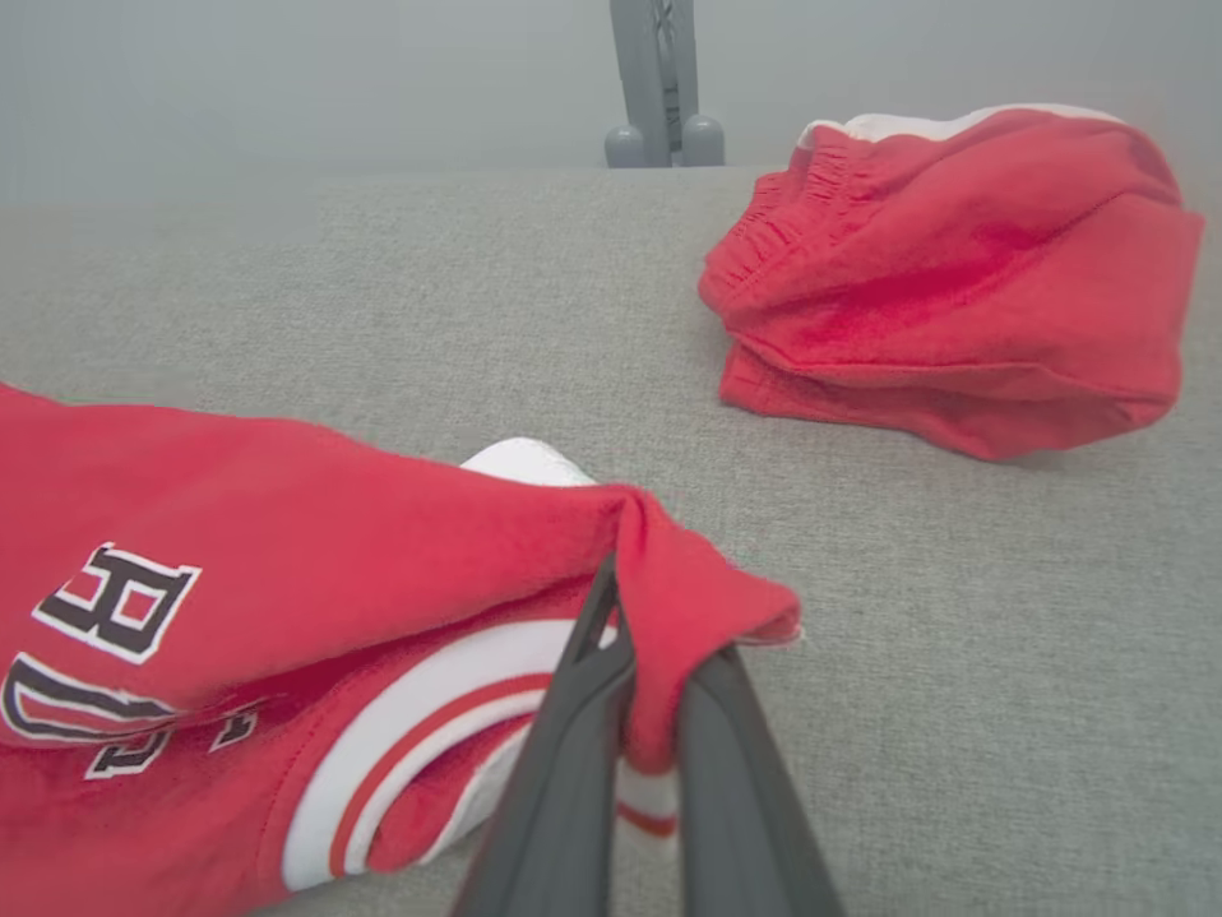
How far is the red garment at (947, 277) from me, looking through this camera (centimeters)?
approx. 19.2 centimeters

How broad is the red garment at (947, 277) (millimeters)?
approx. 126 millimeters

